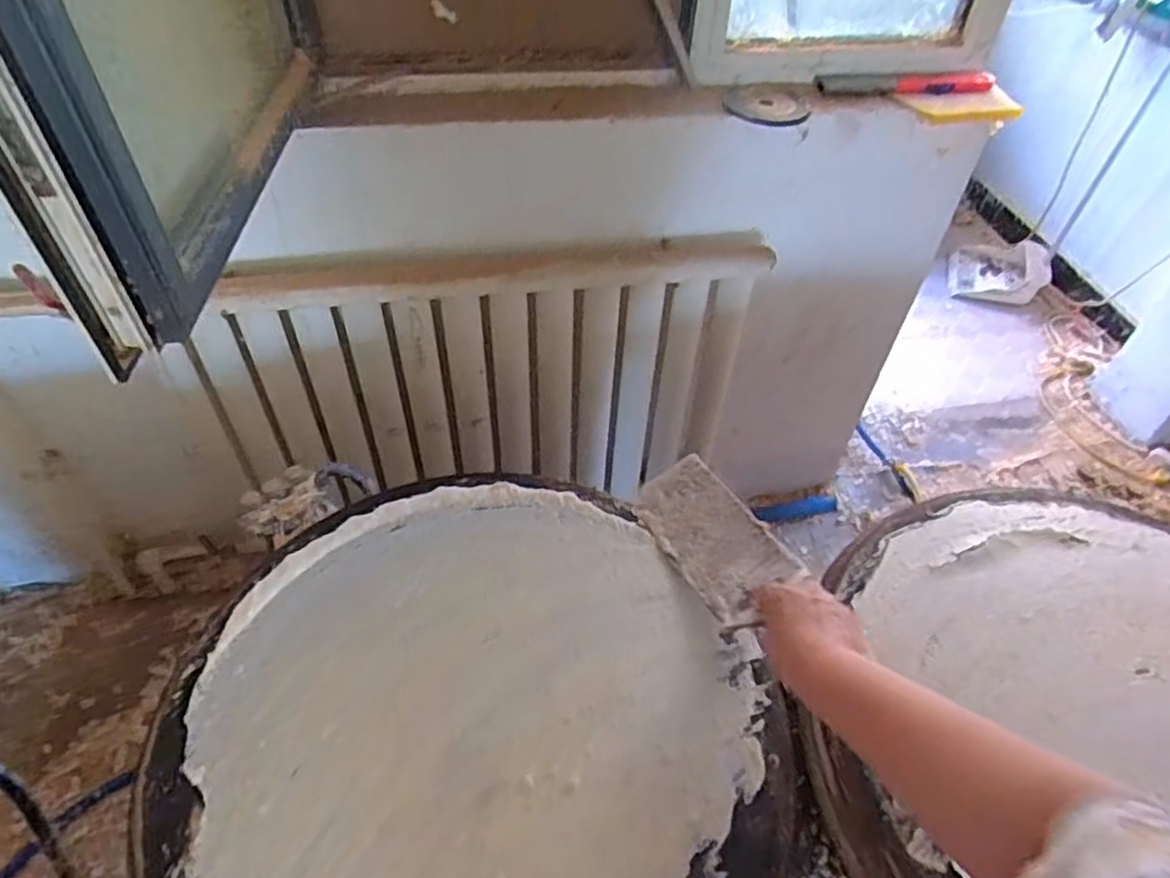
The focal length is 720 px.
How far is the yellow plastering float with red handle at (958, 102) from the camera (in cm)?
105.5
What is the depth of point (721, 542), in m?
0.772
